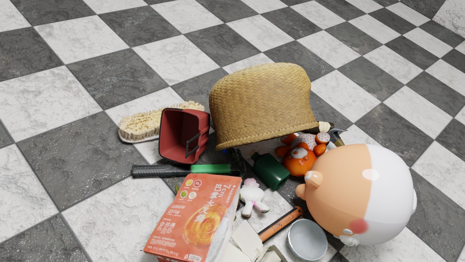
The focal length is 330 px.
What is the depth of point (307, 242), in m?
0.840
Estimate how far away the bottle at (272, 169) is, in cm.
98.6
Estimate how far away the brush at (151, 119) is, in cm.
101.4
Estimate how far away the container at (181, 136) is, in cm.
89.4
